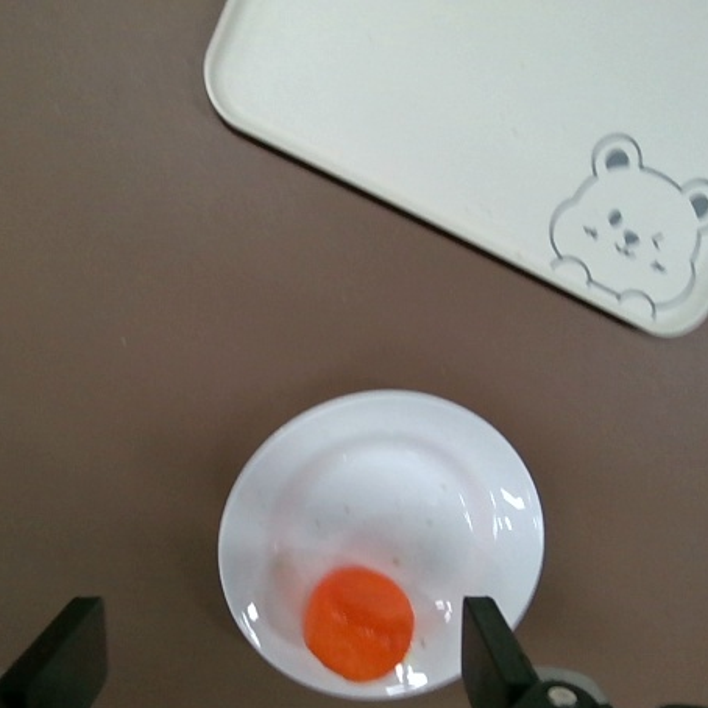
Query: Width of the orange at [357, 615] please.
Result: About 7.4 cm, judging by the image.
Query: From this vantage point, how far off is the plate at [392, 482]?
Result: Its depth is about 42.5 cm.
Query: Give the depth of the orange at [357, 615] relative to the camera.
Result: That's 40.9 cm.
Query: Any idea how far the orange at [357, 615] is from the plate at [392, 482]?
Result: 9.2 cm
